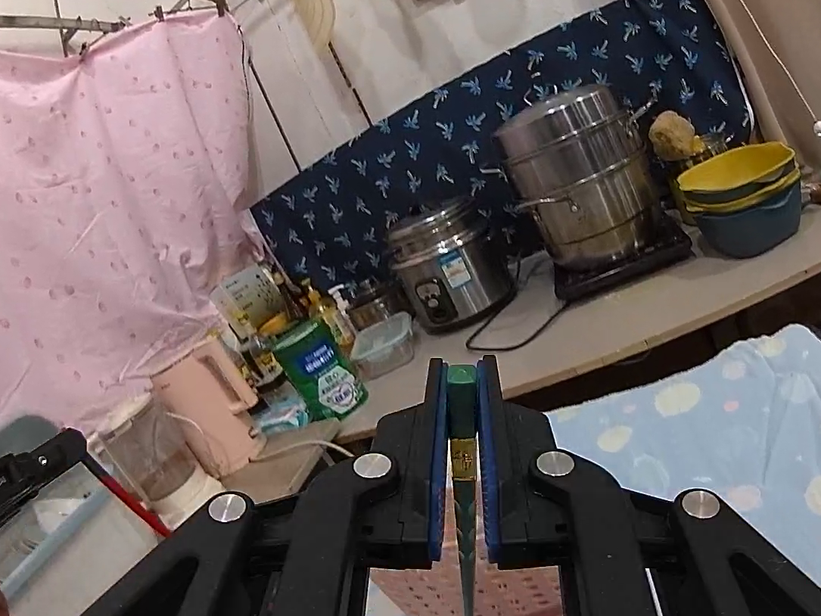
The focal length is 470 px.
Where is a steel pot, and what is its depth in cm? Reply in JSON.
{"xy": [446, 259], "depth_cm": 99.1}
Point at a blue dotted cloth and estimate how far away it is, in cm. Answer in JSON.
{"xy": [778, 427], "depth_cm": 38.6}
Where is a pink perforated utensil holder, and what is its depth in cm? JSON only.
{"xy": [517, 601], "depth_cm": 30.3}
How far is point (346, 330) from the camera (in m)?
1.21
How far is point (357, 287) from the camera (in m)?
1.43
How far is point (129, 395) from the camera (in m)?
0.76
